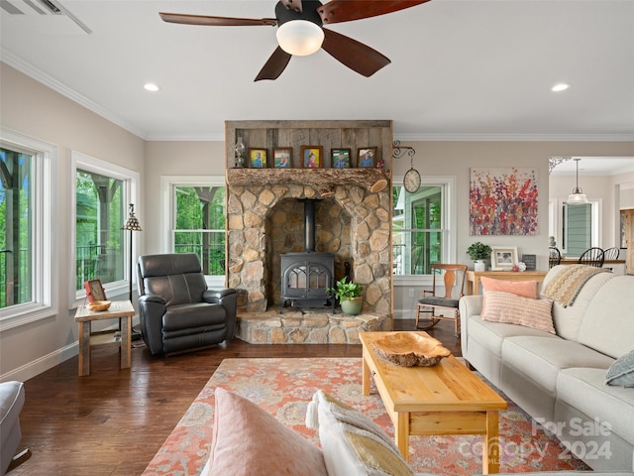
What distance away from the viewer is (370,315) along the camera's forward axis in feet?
13.7

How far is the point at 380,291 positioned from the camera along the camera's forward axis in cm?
442

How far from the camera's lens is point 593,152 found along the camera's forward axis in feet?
16.1

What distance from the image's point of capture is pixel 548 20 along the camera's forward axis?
2.31 meters

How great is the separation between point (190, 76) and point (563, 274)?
3698 mm

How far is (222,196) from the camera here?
5082mm

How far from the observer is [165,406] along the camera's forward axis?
250 centimetres

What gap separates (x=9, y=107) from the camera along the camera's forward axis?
2.80m

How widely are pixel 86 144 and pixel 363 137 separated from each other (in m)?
3.16

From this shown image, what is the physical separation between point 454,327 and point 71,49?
496 centimetres

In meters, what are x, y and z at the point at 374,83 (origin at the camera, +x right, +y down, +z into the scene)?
(0.55, -1.47, 3.30)

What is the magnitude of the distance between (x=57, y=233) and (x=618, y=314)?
4644 millimetres

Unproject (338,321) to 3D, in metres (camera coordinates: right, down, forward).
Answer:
(0.25, 0.98, 4.04)

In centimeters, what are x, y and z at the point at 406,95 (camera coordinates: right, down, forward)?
(93, -147, 358)

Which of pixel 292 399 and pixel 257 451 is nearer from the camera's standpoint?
pixel 257 451

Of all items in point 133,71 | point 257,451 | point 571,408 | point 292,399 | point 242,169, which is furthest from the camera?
point 242,169

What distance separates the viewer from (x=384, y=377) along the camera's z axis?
1891 mm

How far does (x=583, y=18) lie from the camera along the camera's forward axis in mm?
2293

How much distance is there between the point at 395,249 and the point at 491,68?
9.00ft

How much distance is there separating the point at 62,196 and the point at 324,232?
3106 mm

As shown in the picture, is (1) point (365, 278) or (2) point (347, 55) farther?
(1) point (365, 278)

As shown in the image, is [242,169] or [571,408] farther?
[242,169]

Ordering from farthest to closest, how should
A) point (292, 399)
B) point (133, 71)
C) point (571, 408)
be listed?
point (133, 71), point (292, 399), point (571, 408)
